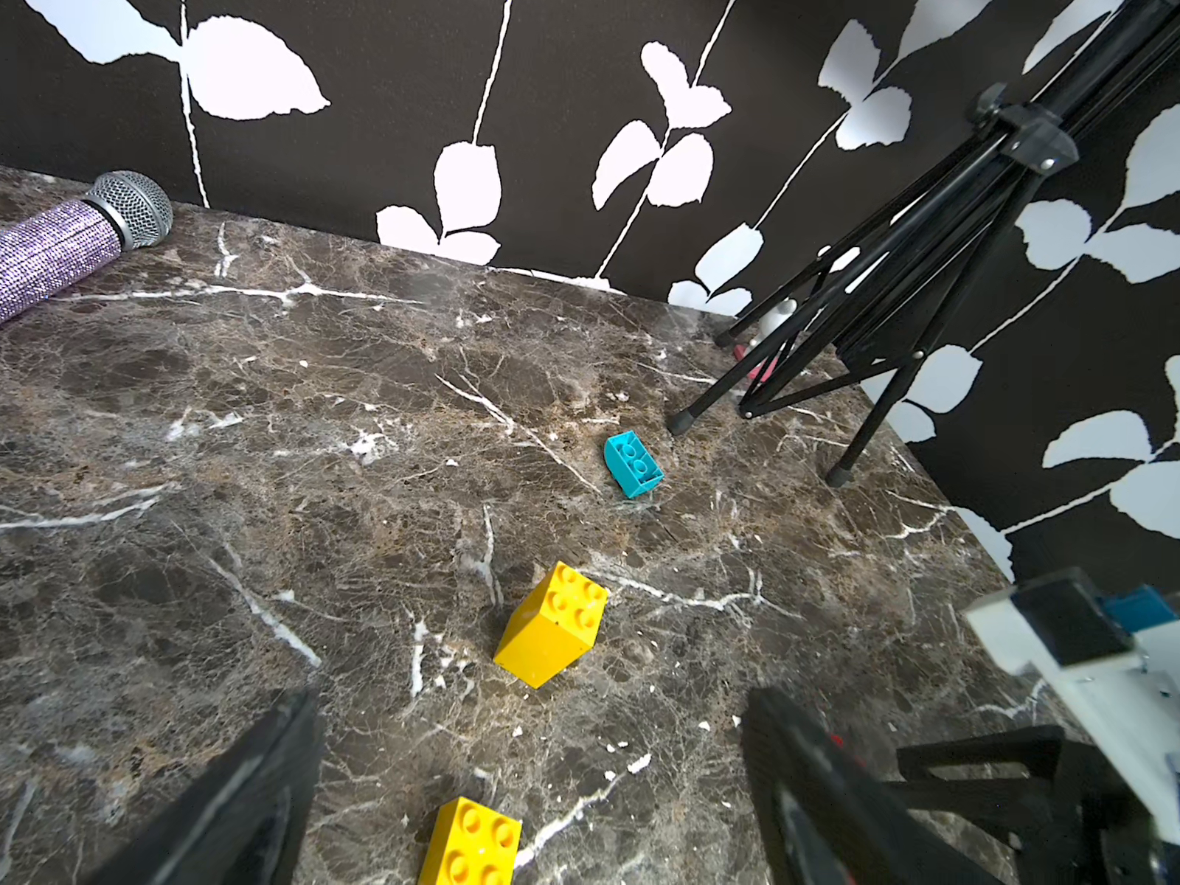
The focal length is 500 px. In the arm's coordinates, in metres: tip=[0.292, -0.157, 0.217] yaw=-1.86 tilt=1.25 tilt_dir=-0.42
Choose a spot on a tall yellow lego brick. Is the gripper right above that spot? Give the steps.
Tall yellow lego brick: pixel (553, 625)
Going straight down, the gripper lands at: (368, 838)
Offset right in the image ≈ 0.064 m
Offset up in the image ≈ 0.075 m
Image right, in the arm's axes = (cos(yaw), sin(yaw)) = (cos(-1.86), sin(-1.86)) = (-0.285, -0.958)
Image up, in the arm's axes = (-sin(yaw), cos(yaw)) = (0.958, -0.285)
Move = offset right × image right + offset up × image up = 0.064 × (-0.285, -0.958) + 0.075 × (0.958, -0.285) = (0.054, -0.083) m
Target = tip + move = (0.292, -0.157) + (0.054, -0.083) = (0.346, -0.240) m
Distance to move = √(0.054² + (-0.083)²) = 0.099 m
Lined up (within 0.02 m)? 0.099 ≥ 0.02, so no
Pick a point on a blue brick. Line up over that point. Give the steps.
Blue brick: pixel (632, 465)
Going straight down, the gripper lands at: (368, 838)
Offset right in the image ≈ 0.166 m
Offset up in the image ≈ 0.240 m
Image right, in the arm's axes = (cos(yaw), sin(yaw)) = (cos(-1.86), sin(-1.86)) = (-0.285, -0.958)
Image up, in the arm's axes = (-sin(yaw), cos(yaw)) = (0.958, -0.285)
Move = offset right × image right + offset up × image up = 0.166 × (-0.285, -0.958) + 0.240 × (0.958, -0.285) = (0.183, -0.227) m
Target = tip + move = (0.292, -0.157) + (0.183, -0.227) = (0.475, -0.384) m
Distance to move = √(0.183² + (-0.227)²) = 0.292 m
Already lined up (within 0.02 m)? 0.292 ≥ 0.02, so no
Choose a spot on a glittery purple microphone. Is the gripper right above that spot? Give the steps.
Glittery purple microphone: pixel (120, 213)
Going straight down, the gripper lands at: (368, 838)
Offset right in the image ≈ -0.249 m
Offset up in the image ≈ 0.319 m
Image right, in the arm's axes = (cos(yaw), sin(yaw)) = (cos(-1.86), sin(-1.86)) = (-0.285, -0.958)
Image up, in the arm's axes = (-sin(yaw), cos(yaw)) = (0.958, -0.285)
Move = offset right × image right + offset up × image up = -0.249 × (-0.285, -0.958) + 0.319 × (0.958, -0.285) = (0.377, 0.148) m
Target = tip + move = (0.292, -0.157) + (0.377, 0.148) = (0.669, -0.009) m
Distance to move = √(0.377² + 0.148²) = 0.405 m
Lined up (within 0.02 m)? 0.405 ≥ 0.02, so no
